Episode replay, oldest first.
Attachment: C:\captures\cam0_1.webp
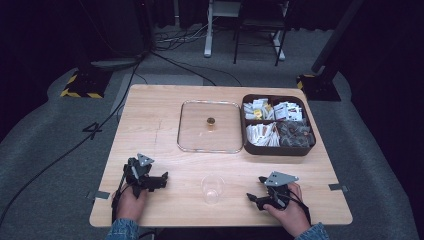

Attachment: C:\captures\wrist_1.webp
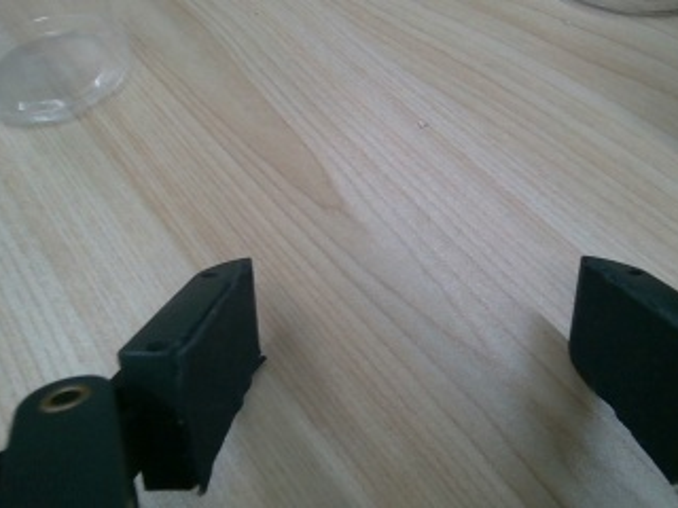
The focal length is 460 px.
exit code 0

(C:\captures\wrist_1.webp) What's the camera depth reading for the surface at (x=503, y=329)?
10.4 cm
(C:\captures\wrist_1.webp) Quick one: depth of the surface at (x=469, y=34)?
15.7 cm
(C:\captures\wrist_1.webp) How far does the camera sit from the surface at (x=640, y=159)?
12.5 cm
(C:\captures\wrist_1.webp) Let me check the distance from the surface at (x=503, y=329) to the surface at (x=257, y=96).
10.3 cm
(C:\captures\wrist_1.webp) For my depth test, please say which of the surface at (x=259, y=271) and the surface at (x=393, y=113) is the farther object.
the surface at (x=393, y=113)
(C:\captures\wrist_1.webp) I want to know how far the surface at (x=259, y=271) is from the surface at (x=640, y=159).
11.1 cm
